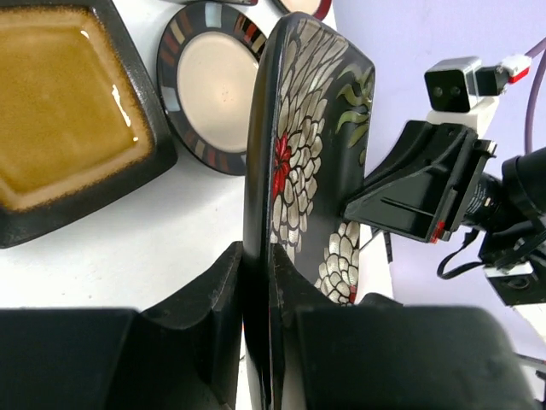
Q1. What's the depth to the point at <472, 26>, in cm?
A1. 56.7 centimeters

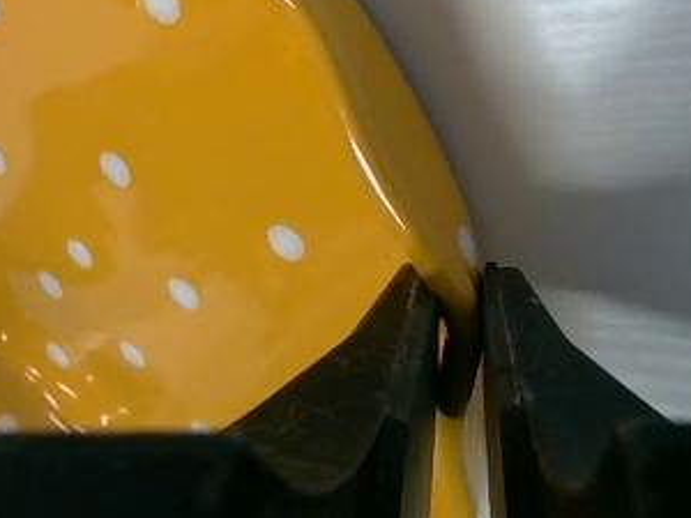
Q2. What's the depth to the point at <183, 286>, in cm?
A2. 19.4 centimeters

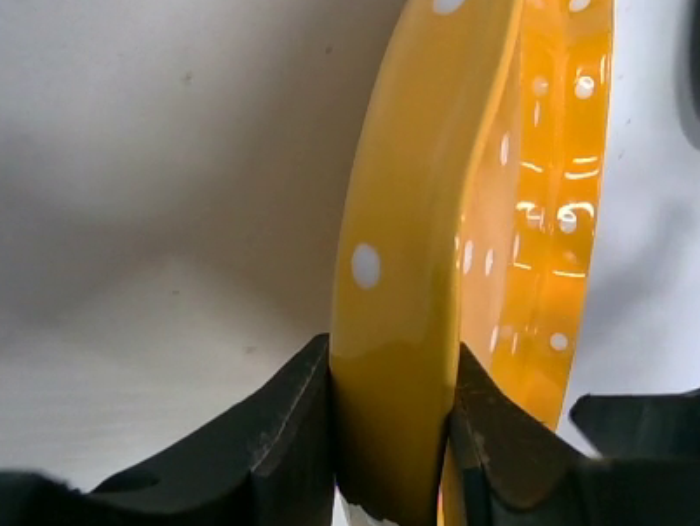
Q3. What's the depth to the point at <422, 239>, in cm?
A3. 10.7 centimeters

